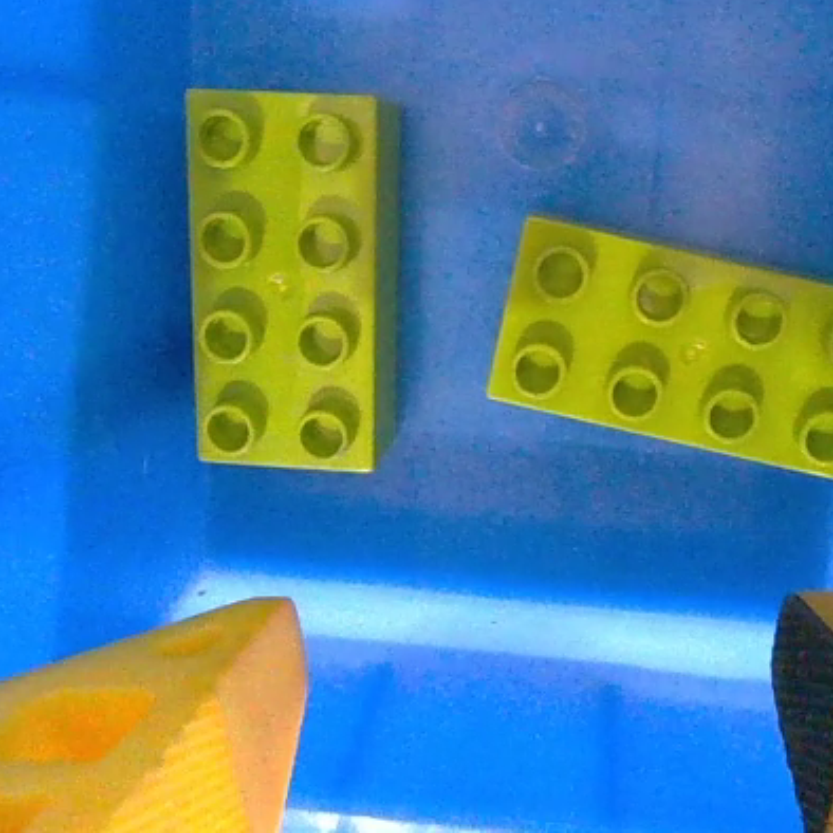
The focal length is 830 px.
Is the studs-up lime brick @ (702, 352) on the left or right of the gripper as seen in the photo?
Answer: Right.
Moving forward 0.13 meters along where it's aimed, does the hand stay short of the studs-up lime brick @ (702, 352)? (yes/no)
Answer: No.
